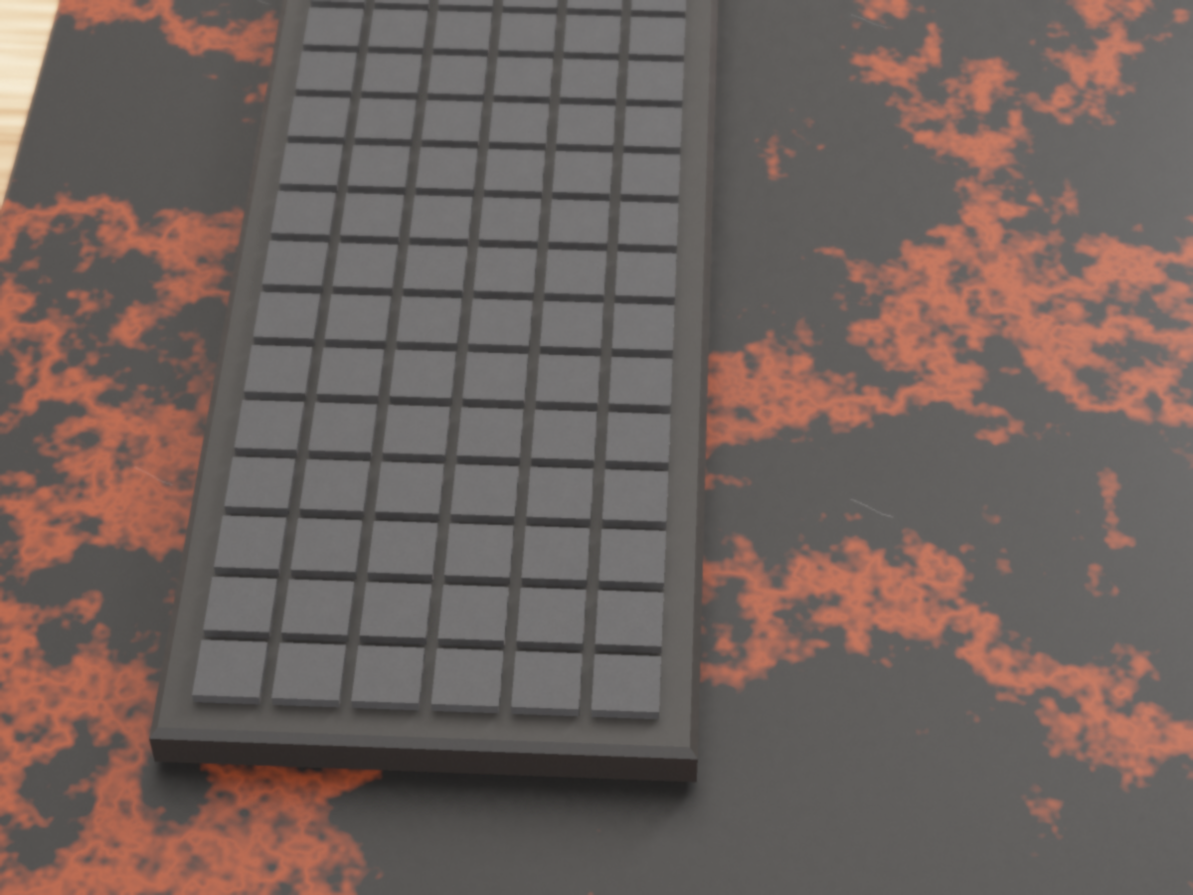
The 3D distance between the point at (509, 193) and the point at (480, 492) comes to 107 mm.
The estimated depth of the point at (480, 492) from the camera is 677 mm.
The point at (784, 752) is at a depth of 648 mm.
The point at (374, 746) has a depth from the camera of 635 mm.
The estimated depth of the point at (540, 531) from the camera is 669 mm.
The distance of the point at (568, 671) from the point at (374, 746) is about 49 mm.
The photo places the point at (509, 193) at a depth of 745 mm.
